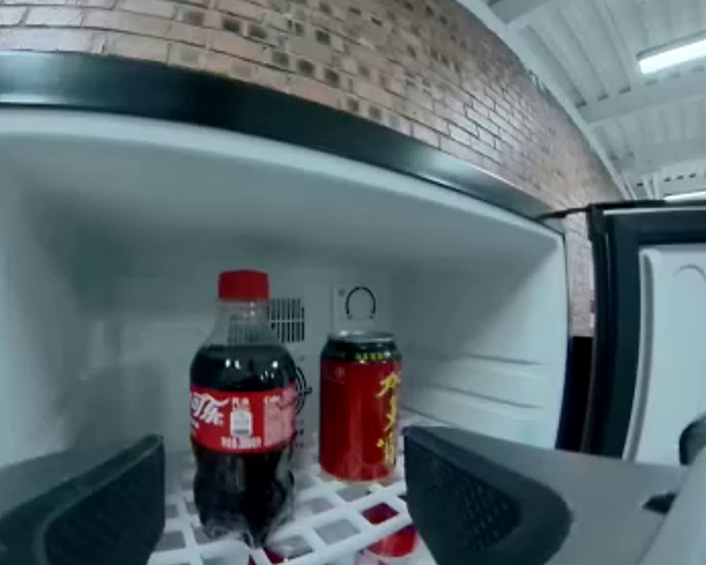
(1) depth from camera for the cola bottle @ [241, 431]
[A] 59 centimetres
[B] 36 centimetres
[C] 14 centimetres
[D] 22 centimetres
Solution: [C]
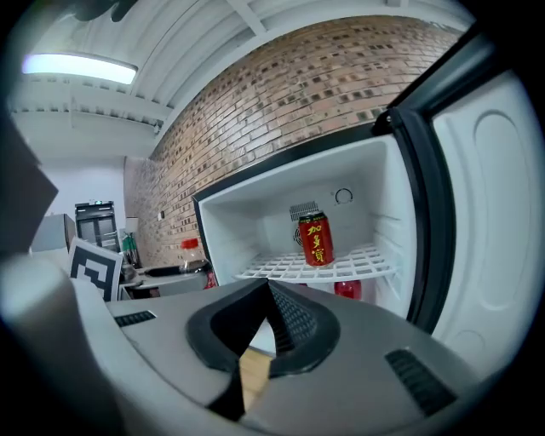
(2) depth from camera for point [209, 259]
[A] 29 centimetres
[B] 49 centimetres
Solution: [A]
